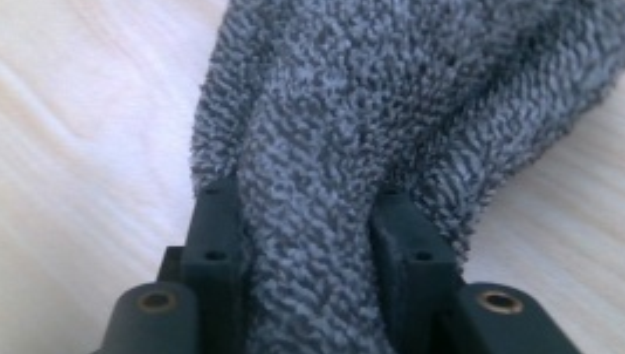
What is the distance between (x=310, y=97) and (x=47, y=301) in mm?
90

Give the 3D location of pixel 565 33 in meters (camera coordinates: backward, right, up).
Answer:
(-0.095, 0.044, 0.025)

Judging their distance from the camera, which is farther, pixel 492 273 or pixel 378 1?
pixel 492 273

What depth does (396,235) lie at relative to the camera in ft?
0.27

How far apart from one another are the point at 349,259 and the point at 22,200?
0.10m

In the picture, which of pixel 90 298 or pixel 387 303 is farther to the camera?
pixel 90 298

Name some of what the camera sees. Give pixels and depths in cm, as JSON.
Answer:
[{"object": "grey cloth", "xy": [410, 38], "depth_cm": 8.7}]

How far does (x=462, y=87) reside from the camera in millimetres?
92

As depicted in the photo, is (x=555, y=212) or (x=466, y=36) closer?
(x=466, y=36)

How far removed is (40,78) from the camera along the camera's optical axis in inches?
6.01

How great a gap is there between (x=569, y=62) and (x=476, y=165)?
24 millimetres

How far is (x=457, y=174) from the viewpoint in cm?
9.6

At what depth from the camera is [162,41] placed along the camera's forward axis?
15.8 cm

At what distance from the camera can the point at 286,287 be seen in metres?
0.08

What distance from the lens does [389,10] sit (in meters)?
0.09

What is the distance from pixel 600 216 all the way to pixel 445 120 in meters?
0.06

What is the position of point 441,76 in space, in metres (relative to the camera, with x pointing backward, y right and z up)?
(-0.089, 0.021, 0.017)

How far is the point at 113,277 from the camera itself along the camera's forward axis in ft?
0.41
